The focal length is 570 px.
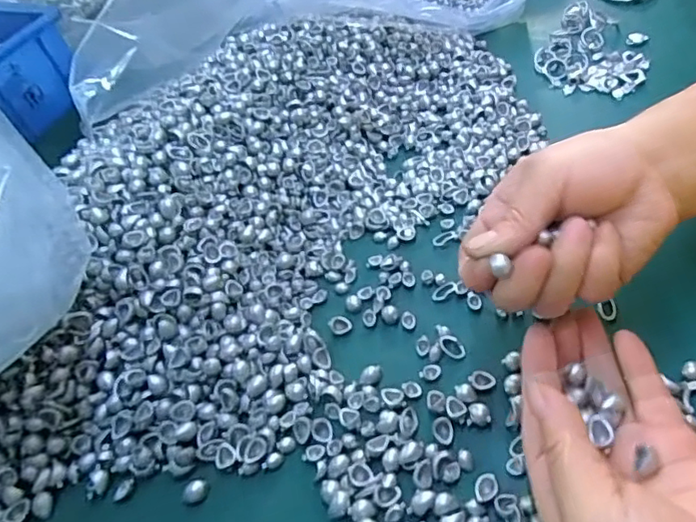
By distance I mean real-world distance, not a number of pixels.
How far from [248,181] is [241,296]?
8.4cm

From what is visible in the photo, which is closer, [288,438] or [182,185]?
[288,438]

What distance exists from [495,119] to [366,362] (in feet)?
0.687

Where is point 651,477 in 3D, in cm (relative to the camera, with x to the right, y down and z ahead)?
(11.8, 8.3, 21.8)

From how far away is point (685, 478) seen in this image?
21.2cm

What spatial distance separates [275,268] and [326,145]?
0.101m

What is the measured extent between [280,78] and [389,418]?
0.268 metres

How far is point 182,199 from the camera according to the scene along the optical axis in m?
0.397

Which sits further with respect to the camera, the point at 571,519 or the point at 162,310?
the point at 162,310

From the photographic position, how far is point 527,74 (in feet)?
1.473

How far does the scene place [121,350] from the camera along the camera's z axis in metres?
0.367

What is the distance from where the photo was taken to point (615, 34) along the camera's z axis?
17.58 inches

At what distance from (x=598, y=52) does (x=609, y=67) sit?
0.071ft

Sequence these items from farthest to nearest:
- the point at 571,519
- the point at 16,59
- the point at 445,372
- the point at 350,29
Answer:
the point at 16,59 → the point at 350,29 → the point at 445,372 → the point at 571,519

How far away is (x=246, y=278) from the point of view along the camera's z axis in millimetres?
383

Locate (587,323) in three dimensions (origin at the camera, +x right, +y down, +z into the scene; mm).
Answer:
(116, 31, 268)

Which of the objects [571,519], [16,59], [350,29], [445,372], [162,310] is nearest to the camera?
[571,519]

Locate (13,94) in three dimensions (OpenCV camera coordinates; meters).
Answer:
(-0.286, -0.151, 0.550)

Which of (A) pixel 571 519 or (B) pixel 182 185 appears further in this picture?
(B) pixel 182 185

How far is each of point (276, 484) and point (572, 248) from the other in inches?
7.52

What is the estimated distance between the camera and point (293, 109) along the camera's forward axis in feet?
1.416

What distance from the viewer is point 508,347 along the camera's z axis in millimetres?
319

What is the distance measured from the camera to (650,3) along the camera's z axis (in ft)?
1.515
